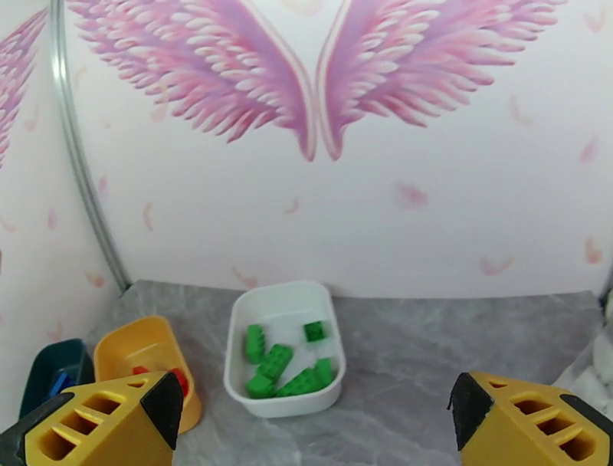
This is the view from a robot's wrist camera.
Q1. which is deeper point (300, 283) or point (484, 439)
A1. Point (300, 283) sits farther back.

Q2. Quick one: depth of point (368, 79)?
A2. The camera is 42.2 centimeters from point (368, 79).

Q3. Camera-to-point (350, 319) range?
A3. Point (350, 319) sits about 55.5 centimeters away.

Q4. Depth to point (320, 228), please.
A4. Roughly 55.7 centimeters.

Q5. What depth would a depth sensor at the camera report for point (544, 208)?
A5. I'd say 42.8 centimeters.

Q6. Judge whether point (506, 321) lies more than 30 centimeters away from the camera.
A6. Yes.

